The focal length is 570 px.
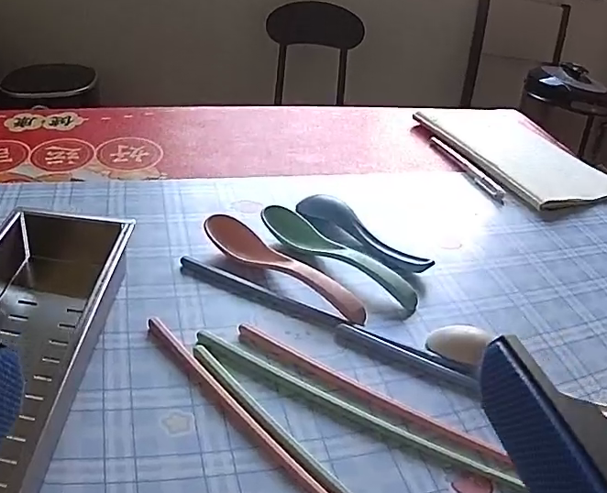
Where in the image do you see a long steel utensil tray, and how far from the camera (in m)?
(47, 335), 0.335 m

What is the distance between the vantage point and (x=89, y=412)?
0.294 m

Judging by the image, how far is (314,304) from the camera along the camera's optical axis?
40.7 cm

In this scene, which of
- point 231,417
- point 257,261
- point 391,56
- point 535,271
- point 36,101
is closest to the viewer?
point 231,417

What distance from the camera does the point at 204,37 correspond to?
1.330m

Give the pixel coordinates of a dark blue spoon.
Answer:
(367, 236)

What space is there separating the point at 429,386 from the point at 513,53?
155.8cm

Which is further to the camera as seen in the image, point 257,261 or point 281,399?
point 257,261

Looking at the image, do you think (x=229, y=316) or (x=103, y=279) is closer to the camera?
(x=103, y=279)

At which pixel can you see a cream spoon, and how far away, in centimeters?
(458, 342), 36.3 centimeters

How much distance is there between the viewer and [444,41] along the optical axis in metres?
1.534

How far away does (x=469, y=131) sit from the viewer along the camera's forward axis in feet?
2.378

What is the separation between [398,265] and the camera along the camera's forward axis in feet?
1.475

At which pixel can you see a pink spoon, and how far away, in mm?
[282, 261], 421 mm

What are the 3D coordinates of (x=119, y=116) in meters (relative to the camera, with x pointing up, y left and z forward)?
(0.159, 0.228, 0.662)

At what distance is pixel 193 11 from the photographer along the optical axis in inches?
50.76

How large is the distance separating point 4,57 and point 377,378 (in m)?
1.269

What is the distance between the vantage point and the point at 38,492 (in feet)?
0.795

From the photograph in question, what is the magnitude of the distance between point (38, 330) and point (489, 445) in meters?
0.288

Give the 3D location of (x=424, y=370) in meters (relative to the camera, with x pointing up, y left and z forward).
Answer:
(-0.082, -0.080, 0.357)

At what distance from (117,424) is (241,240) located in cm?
18.8

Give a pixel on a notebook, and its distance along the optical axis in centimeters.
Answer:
(522, 156), 67.8 centimeters
